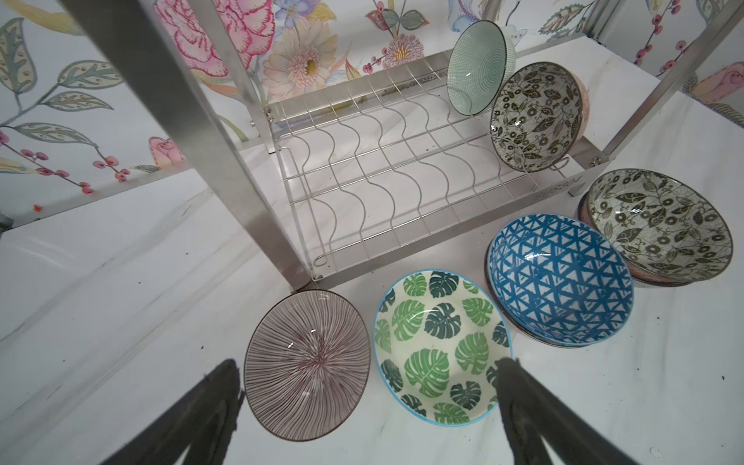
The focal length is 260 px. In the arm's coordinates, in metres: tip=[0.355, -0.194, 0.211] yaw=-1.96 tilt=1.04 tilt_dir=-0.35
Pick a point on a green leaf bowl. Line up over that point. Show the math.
Green leaf bowl: at (443, 338)
Where the gripper would land: (378, 395)
Gap right in the image ≈ 0.070 m
Gap up in the image ≈ 0.047 m
Image right, in the arm's axes = (cos(yaw), sin(yaw)) = (cos(-1.96), sin(-1.96)) = (-0.379, -0.925)
Image up, in the arm's axes = (-sin(yaw), cos(yaw)) = (0.925, -0.379)
Move = gap right × image right + gap up × image up = 0.070 × (-0.379, -0.925) + 0.047 × (0.925, -0.379) = (0.017, -0.083) m
Target = tip + move = (0.355, -0.194) + (0.017, -0.083) = (0.372, -0.277) m
Length of the move = √(0.017² + (-0.083)²) = 0.085 m
Already lined up (within 0.02 m)? 0.085 ≥ 0.02, so no
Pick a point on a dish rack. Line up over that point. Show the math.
Dish rack: at (396, 176)
Where the gripper would land: (378, 395)
Gap right in the image ≈ 0.035 m
Gap up in the image ≈ 0.265 m
Image right, in the arm's axes = (cos(yaw), sin(yaw)) = (cos(-1.96), sin(-1.96)) = (-0.379, -0.925)
Image up, in the arm's axes = (-sin(yaw), cos(yaw)) = (0.925, -0.379)
Move = gap right × image right + gap up × image up = 0.035 × (-0.379, -0.925) + 0.265 × (0.925, -0.379) = (0.232, -0.133) m
Target = tip + move = (0.355, -0.194) + (0.232, -0.133) = (0.587, -0.327) m
Length of the move = √(0.232² + (-0.133)²) = 0.267 m
Already lined up (within 0.02 m)? 0.267 ≥ 0.02, so no
